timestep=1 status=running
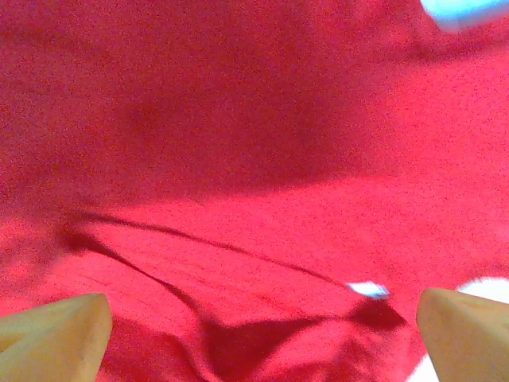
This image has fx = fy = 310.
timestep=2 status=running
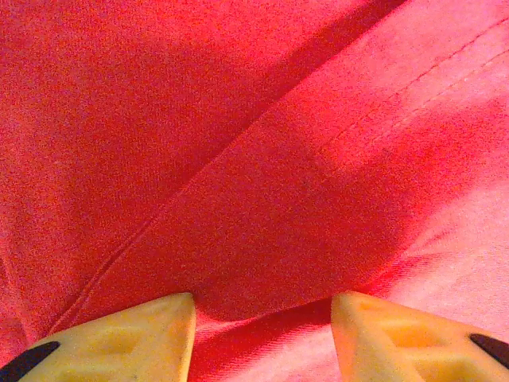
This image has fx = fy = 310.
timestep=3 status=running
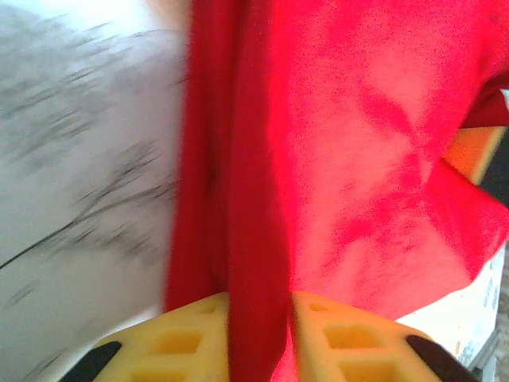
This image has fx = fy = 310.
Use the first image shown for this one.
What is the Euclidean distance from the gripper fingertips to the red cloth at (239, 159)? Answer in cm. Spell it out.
Seven centimetres.
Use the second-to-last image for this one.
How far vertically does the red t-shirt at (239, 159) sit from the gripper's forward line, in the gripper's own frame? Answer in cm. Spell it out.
Up: four centimetres.
